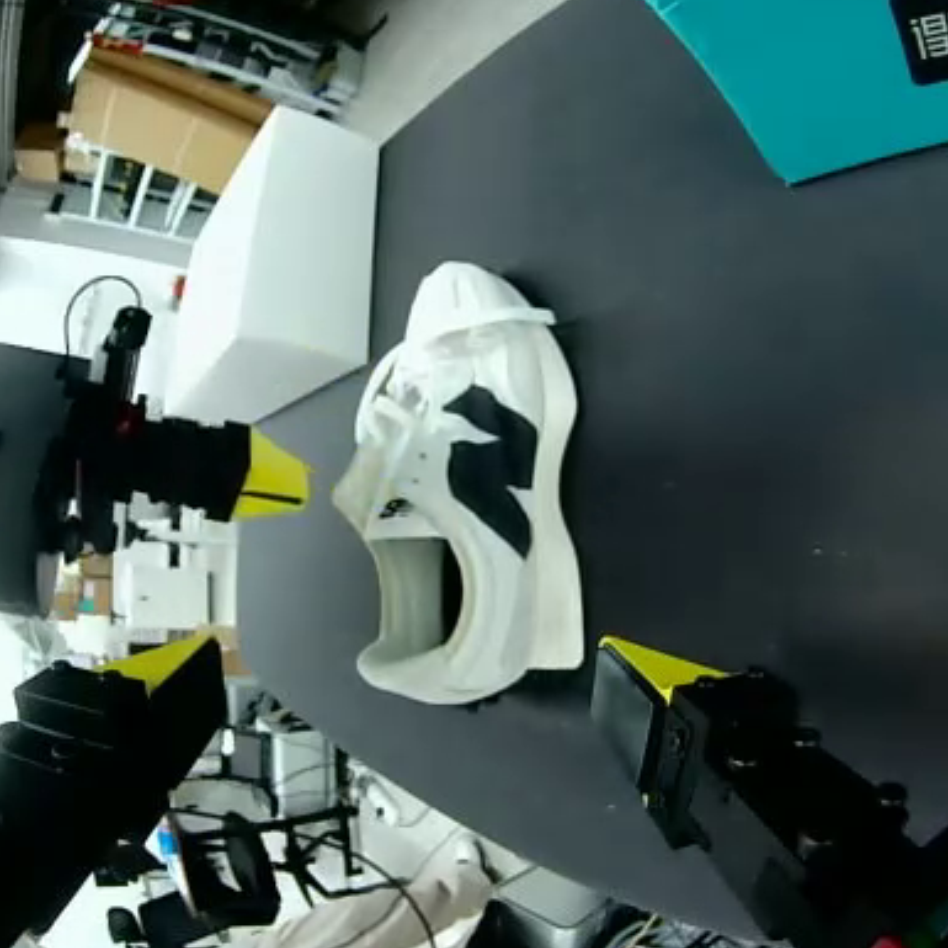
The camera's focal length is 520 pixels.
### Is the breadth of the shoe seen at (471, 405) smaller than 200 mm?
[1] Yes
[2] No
[1] Yes

